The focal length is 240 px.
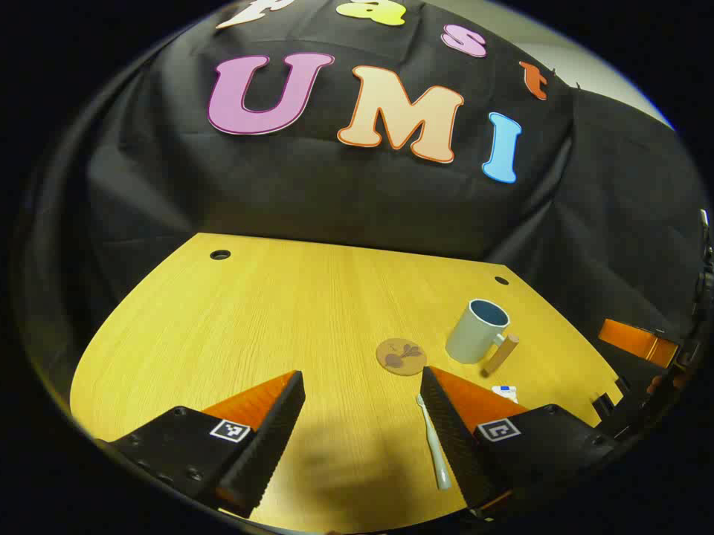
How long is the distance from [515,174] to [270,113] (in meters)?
0.78

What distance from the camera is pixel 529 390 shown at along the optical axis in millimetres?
277

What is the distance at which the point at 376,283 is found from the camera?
1.736ft

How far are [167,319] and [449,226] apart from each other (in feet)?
2.55

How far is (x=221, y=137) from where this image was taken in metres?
0.46

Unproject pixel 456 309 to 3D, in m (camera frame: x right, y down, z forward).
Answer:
(0.218, 0.104, 0.484)

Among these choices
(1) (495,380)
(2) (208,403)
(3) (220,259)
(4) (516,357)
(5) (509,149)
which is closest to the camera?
(2) (208,403)

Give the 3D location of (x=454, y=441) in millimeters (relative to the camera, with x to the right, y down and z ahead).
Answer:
(42, 86, 70)

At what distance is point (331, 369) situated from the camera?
11.58 inches

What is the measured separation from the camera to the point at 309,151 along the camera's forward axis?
1.762ft

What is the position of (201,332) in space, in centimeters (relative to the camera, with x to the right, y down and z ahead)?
(-23.8, 11.0, 29.6)

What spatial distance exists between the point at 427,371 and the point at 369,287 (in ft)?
1.21

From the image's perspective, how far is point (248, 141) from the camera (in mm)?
489

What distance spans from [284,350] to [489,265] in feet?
2.51

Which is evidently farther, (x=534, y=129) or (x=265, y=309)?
(x=534, y=129)

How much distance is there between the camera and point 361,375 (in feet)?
0.96

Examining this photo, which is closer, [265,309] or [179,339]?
[179,339]

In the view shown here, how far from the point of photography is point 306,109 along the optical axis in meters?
0.47

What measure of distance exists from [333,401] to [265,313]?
0.662 feet

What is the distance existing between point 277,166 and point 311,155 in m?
0.09

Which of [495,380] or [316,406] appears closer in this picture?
[316,406]

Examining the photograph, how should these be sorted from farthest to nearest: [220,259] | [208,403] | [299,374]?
[220,259], [208,403], [299,374]

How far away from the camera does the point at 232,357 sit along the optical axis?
273mm
